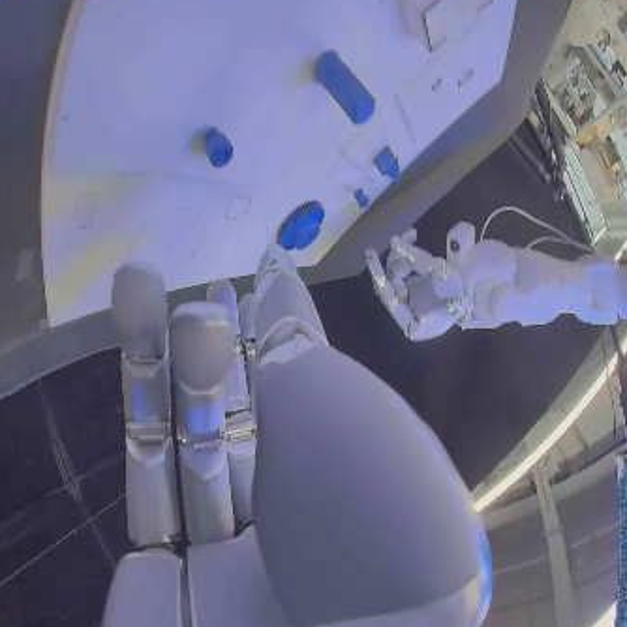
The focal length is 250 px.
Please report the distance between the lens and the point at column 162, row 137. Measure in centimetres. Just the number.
11.3
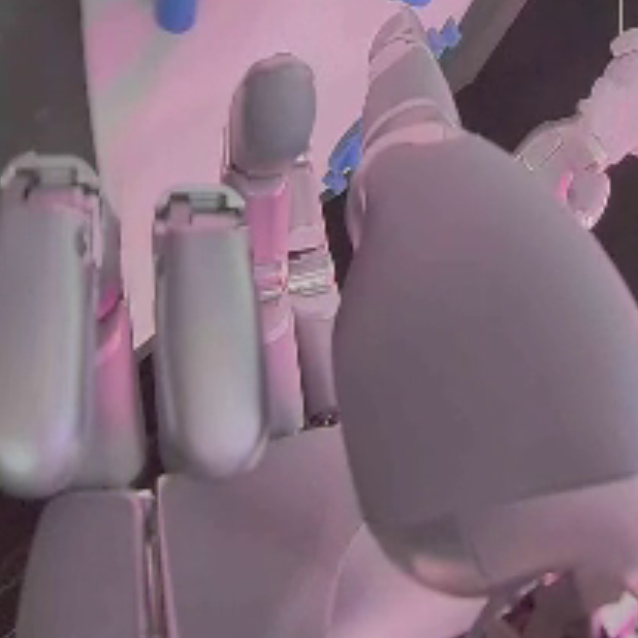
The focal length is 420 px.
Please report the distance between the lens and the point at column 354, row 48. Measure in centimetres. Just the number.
24.0
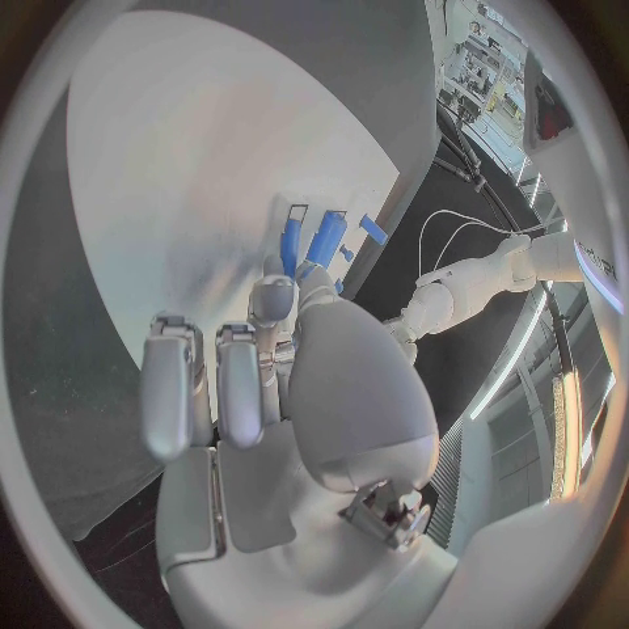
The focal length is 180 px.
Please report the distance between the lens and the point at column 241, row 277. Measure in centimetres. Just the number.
13.3
